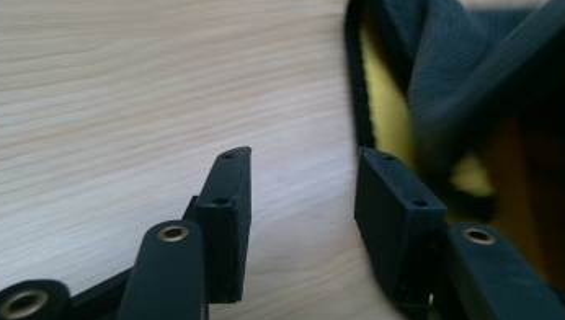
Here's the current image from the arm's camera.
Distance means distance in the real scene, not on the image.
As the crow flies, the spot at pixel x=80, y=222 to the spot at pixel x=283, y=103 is 0.104 metres.
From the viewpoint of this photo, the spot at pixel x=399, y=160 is 0.095 metres away.
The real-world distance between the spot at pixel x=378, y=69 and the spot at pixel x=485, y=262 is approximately 0.155 metres.
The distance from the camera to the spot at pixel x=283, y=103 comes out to 0.177 metres.
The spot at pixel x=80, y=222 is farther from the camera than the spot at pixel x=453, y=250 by 0.054 metres.
